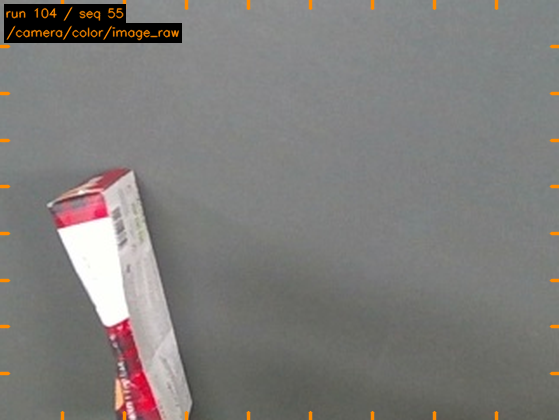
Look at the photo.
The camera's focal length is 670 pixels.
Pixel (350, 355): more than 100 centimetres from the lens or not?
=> no
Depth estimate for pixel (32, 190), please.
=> 55.3 centimetres
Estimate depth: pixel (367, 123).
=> 53.4 centimetres
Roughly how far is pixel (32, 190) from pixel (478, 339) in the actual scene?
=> 39.4 centimetres
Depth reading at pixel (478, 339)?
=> 56.7 centimetres
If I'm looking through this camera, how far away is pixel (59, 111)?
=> 53.9 centimetres
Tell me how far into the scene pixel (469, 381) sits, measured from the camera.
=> 57.4 centimetres
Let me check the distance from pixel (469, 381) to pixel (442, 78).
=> 25.3 centimetres
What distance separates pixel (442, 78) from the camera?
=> 52.6 centimetres
